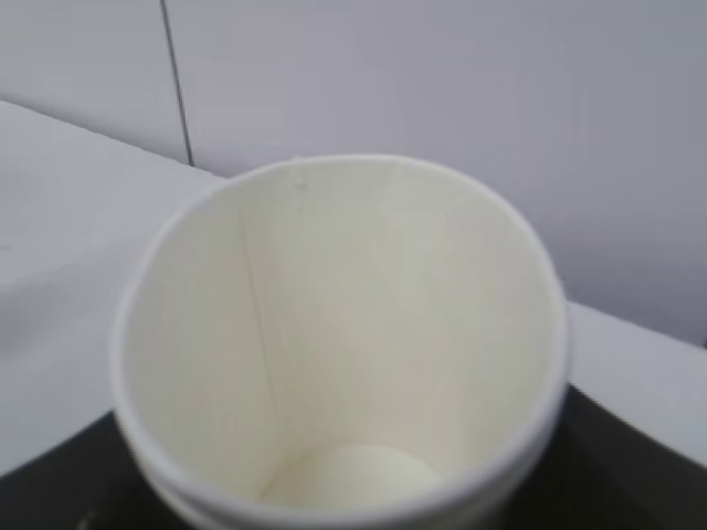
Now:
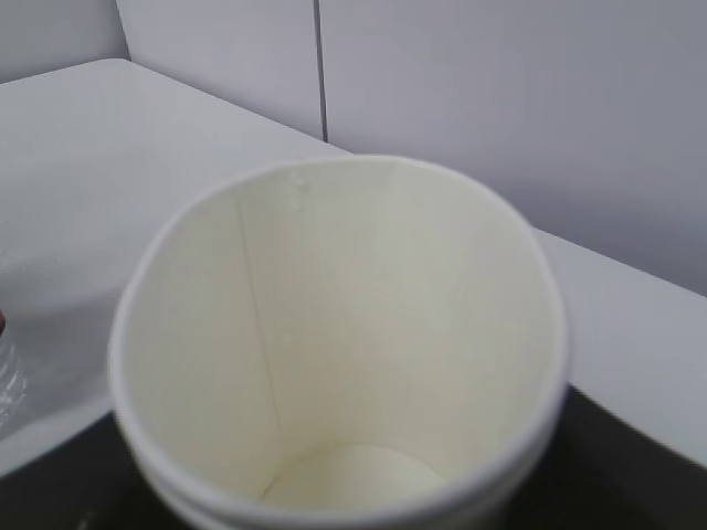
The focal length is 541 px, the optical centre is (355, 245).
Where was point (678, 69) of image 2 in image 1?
[483, 84]
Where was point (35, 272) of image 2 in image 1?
out of view
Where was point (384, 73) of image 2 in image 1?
[241, 97]
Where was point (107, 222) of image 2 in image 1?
out of view
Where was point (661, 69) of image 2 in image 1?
[470, 84]
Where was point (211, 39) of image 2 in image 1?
[71, 68]
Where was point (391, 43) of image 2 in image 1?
[244, 68]
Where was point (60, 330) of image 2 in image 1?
out of view
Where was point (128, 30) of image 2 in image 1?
out of view
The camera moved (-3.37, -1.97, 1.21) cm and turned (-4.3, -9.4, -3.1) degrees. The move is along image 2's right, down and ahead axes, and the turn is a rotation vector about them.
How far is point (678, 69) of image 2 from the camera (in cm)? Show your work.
Match in image 1: (483, 84)
Lens distortion: small
Corrected for the turn = (483, 84) rotated by (4.3, 9.4, 3.1) degrees = (597, 38)
Shift in x = 597 - 678 = -81 px
Pixels from centre = 597 - 355 = 242 px
Depth = (focal length * move right - pixels from centre * move ahead) / shift = (541 * (-3.37) - 242 * 1.21) / (-81) = (-1823.17 - 292.82) / (-81) = -2115.99 / (-81) = 26.1 cm
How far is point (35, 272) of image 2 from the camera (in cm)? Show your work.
Match in image 1: out of view, so can't triangulate
Depth ~ 32.9 cm
